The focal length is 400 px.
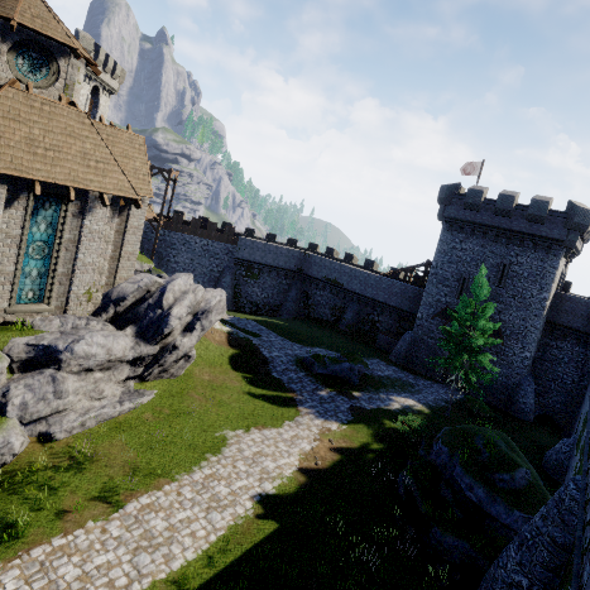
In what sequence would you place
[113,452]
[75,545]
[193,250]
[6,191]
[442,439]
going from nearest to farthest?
[75,545] < [6,191] < [113,452] < [442,439] < [193,250]

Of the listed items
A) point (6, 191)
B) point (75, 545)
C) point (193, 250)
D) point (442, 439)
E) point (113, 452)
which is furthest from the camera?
point (193, 250)

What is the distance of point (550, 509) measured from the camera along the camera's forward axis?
12.6 meters

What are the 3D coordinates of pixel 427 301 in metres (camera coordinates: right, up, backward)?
(12.35, -0.47, -36.63)

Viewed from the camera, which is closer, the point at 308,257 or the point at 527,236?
the point at 527,236

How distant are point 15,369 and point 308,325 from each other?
29916mm

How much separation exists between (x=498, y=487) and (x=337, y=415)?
10.2 m

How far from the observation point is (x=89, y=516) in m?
14.4

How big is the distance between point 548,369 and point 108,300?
3357 centimetres

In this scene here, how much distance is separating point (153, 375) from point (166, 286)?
4484 millimetres

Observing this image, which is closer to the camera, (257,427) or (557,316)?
(257,427)

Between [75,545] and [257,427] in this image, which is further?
[257,427]

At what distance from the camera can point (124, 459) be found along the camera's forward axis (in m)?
17.0

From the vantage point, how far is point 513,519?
15829mm

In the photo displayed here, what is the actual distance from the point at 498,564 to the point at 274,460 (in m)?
9.57

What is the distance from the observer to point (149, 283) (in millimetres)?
20602

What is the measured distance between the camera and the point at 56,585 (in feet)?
39.9

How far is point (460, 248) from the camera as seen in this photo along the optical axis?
34.6m

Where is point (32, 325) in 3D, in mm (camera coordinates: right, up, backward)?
(-10656, -1126, -17601)

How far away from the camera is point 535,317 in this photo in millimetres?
31201

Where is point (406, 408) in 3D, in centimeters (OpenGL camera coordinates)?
(774, -765, -2805)

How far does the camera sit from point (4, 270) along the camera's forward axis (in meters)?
16.6

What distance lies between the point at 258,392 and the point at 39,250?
13940 millimetres
